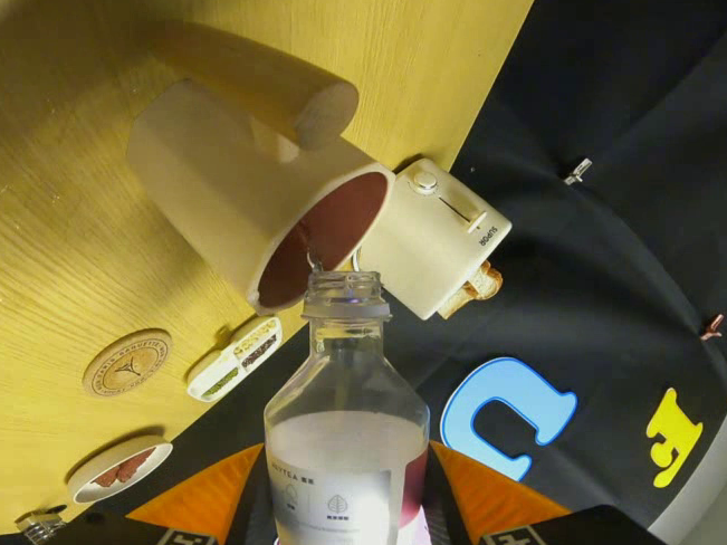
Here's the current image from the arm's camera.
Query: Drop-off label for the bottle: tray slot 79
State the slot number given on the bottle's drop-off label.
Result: Slot 79
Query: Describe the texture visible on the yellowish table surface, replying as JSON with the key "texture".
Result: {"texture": "wood grain"}
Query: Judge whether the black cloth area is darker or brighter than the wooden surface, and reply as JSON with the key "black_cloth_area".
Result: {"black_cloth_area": "darker"}
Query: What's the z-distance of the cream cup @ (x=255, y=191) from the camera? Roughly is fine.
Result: ~104 millimeters
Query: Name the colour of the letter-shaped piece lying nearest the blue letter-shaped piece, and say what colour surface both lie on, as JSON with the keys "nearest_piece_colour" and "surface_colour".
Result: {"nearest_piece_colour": "yellow", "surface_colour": "black"}
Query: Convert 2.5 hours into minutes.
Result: 150 minutes
